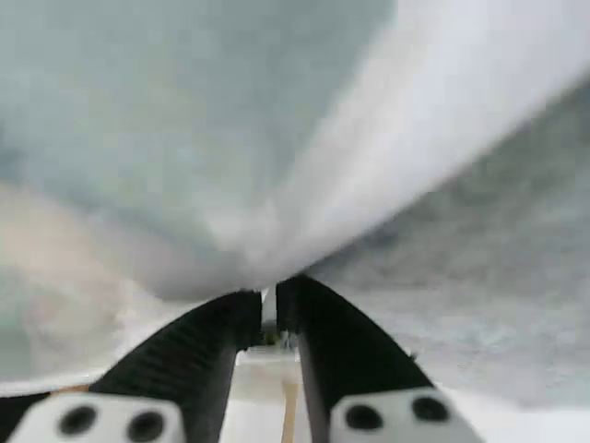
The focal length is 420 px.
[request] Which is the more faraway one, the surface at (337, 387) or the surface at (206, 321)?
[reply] the surface at (206, 321)
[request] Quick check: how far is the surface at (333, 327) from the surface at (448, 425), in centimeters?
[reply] 3.5 cm
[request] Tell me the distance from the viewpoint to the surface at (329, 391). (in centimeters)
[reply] 8.2 cm
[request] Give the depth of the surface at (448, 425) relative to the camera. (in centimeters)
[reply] 7.2 cm
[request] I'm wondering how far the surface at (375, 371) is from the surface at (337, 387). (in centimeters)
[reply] 0.8 cm
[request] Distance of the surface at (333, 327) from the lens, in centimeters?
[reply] 10.1 cm
